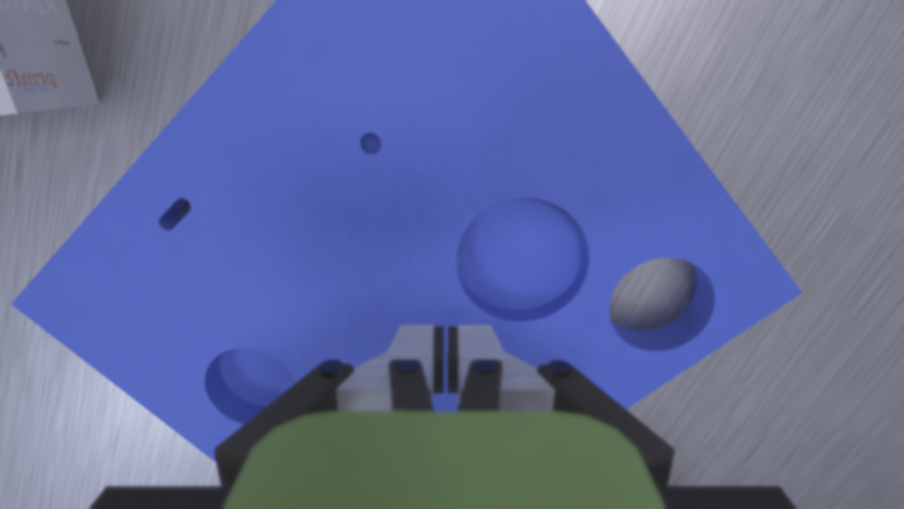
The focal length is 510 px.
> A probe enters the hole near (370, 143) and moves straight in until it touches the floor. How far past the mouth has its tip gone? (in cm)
Around 0.5 cm
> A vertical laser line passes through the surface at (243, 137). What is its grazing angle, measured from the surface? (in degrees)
Around 90 deg
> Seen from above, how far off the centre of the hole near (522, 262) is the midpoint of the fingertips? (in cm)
Around 2.3 cm
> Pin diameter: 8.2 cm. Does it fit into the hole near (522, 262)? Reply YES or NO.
NO
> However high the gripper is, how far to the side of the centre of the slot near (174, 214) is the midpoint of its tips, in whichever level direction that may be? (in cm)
Around 8.4 cm
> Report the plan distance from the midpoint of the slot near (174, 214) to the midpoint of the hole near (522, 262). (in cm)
Around 10.3 cm
